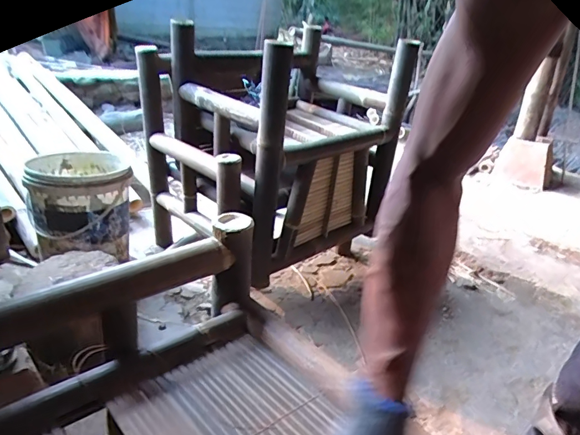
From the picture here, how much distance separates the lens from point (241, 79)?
1.488m

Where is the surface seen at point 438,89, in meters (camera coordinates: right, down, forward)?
(0.119, -0.102, 0.346)

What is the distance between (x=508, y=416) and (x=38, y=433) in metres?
1.015

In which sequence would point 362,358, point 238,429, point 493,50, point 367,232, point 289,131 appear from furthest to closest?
point 367,232 → point 289,131 → point 362,358 → point 238,429 → point 493,50

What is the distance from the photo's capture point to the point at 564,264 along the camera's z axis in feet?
5.893

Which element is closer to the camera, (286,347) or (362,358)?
(286,347)

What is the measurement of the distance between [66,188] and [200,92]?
0.475 metres

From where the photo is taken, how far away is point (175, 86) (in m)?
1.364

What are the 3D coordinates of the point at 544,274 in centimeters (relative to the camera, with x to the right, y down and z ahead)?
(99.1, 22.4, 168.7)

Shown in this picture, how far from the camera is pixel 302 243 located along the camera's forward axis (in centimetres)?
144.7

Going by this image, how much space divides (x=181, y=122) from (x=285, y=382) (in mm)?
1011

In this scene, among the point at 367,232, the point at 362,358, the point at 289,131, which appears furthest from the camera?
the point at 367,232

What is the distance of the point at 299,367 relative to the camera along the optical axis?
2.203ft

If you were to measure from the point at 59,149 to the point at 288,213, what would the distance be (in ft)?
4.367

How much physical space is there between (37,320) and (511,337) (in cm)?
130.5

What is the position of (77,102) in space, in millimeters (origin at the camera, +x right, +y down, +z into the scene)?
(-1006, -546, 2052)

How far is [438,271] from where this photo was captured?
15.91 inches

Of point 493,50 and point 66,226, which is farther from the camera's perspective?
point 66,226

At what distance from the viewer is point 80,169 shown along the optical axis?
1387 millimetres

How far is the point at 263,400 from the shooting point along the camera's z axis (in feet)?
2.004

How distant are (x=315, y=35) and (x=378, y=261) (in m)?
1.507

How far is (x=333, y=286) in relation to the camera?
60.01 inches
